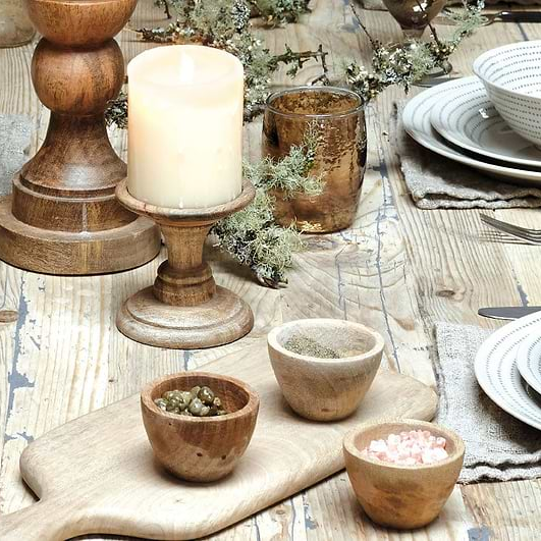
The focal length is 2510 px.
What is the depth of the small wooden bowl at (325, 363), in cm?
159.7
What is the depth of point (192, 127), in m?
1.698
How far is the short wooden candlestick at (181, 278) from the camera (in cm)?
174.3
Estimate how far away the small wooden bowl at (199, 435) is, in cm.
151.7
